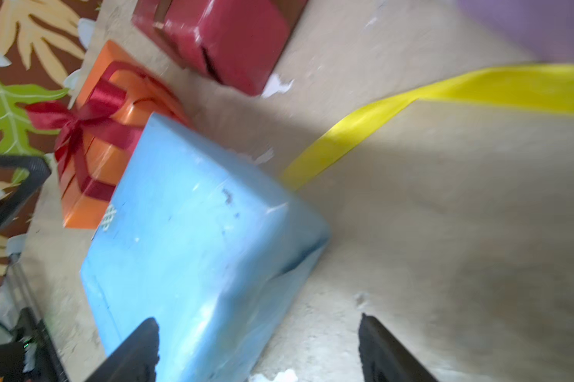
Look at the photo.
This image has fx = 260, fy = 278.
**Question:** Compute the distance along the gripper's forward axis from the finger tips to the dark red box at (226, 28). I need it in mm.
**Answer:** about 145 mm

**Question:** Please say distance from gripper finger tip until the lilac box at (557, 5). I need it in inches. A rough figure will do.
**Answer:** about 6 in

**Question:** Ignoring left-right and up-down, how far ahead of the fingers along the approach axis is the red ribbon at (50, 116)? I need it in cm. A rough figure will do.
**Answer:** about 19 cm

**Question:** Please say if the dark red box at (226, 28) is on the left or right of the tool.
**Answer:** left

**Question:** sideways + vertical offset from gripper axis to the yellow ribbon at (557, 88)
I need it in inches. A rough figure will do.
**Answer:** 5 in to the right; 3 in up

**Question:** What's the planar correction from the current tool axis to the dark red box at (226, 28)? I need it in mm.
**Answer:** 23 mm to the left; 99 mm up

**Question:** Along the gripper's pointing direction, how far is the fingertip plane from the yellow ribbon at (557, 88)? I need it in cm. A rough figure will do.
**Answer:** about 6 cm

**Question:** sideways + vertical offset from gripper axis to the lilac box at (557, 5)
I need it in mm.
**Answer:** 115 mm to the right; 101 mm up

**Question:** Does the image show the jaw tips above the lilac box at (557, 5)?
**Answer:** no

